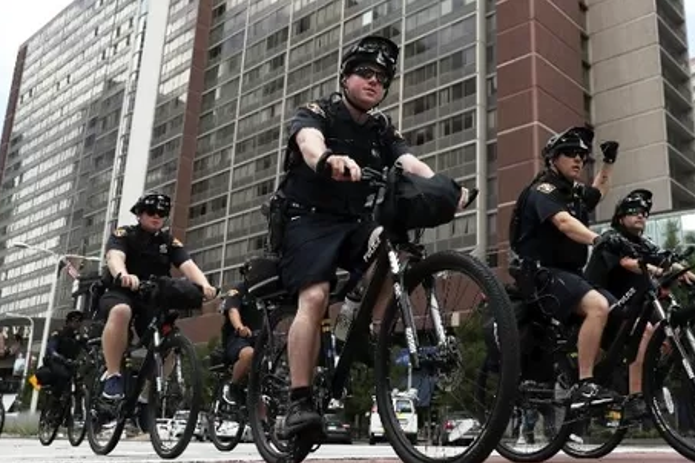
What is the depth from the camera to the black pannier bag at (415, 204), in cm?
302.1
